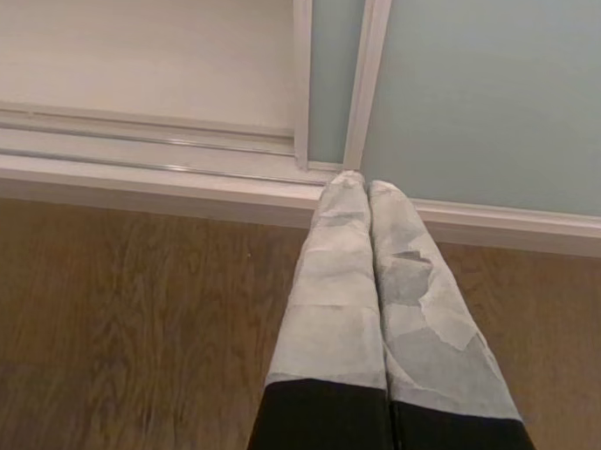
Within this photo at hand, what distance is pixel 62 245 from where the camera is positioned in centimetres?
77.3

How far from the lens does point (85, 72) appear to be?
805 mm

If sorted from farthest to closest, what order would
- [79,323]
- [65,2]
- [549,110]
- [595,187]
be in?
[65,2]
[79,323]
[595,187]
[549,110]

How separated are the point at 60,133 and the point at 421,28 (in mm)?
528

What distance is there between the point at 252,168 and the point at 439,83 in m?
0.309

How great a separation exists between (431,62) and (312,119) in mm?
184

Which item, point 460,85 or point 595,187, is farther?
point 595,187

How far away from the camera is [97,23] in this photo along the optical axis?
845 millimetres

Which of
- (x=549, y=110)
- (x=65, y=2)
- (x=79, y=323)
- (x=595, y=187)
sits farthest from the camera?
(x=65, y=2)

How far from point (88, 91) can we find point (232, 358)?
42.3cm

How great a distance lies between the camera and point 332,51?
1.796 ft

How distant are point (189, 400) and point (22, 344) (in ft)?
0.744

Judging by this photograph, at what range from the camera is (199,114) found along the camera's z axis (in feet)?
2.559

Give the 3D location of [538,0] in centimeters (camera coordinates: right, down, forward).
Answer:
(18.5, -17.4, 43.0)

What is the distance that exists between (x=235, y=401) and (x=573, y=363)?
17.39 inches

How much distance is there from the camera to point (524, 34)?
461 millimetres

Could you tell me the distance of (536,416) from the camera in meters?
0.696

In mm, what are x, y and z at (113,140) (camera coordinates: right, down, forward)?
(-252, -114, 767)

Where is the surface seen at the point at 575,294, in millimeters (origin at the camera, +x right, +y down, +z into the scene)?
(381, 96, 768)

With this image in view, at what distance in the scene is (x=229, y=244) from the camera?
30.76 inches

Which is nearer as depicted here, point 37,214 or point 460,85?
point 460,85

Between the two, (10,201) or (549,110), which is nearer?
(549,110)

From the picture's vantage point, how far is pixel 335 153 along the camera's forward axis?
0.706 meters
